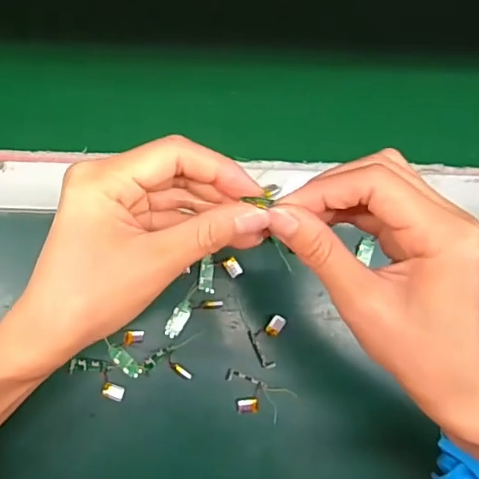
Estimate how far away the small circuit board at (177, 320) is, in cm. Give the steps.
Edges: (188, 301), (167, 337)
Physical size ≈ 3.2 cm
Size in the image = √((188 − 167)² + (337 − 301)²) = 42 px
Focal length ≈ 520 px
Distance = focal length × physical size ÷ size in the image = 520 × 3.2 ÷ 42 = 39.6 cm
